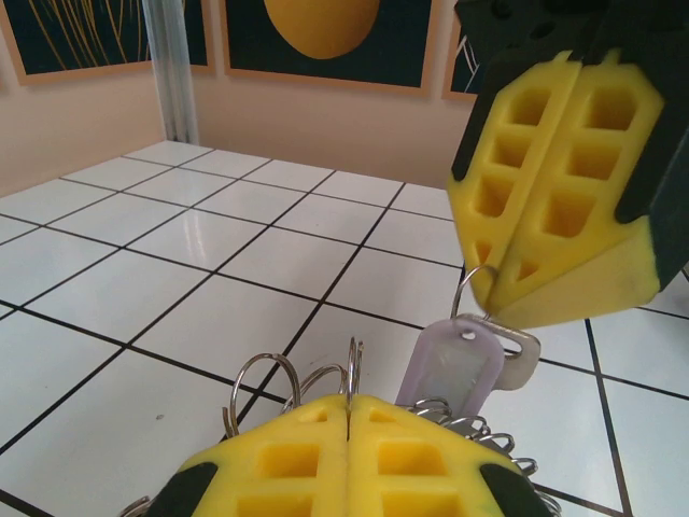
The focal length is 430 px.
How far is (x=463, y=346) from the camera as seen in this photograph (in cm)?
10.7

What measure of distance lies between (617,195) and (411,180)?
1.892ft

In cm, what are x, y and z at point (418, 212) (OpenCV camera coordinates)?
(8.8, -5.6, 49.4)

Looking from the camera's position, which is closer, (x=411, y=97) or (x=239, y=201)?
(x=239, y=201)

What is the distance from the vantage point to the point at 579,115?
96 mm

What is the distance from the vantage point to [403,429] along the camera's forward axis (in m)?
0.075

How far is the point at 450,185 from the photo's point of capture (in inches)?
4.71

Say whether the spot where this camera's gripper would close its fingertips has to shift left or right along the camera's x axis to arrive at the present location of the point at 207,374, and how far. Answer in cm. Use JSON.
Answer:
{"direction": "left", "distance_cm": 8.6}

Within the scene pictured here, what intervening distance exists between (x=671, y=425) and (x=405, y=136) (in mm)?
482

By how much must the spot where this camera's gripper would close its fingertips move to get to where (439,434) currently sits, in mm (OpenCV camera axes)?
(15, -4, -20)

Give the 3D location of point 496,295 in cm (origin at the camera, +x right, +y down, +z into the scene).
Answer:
(3.8, 0.9, 10.4)

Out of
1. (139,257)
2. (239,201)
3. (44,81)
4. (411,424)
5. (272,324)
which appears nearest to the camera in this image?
(411,424)

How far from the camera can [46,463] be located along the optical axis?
210 mm

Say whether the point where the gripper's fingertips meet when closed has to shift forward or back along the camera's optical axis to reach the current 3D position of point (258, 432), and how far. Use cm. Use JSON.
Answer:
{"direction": "back", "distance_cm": 1.9}

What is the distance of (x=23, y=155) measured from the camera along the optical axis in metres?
0.520

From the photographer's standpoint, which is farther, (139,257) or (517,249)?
(139,257)

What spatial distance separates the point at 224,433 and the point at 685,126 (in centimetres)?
23.2

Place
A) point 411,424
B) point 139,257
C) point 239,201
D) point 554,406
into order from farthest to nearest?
point 239,201 > point 139,257 > point 554,406 > point 411,424

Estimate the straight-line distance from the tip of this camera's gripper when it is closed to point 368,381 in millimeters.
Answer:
180

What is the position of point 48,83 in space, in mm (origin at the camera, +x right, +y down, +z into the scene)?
(-371, -224, 533)

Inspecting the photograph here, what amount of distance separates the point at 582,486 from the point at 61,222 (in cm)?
48.6

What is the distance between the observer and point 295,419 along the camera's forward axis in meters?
0.079

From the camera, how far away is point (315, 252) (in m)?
0.403

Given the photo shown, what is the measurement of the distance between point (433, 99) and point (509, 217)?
54.0 centimetres

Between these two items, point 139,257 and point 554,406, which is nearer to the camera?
point 554,406

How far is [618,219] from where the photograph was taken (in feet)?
0.283

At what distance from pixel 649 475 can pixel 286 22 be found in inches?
25.67
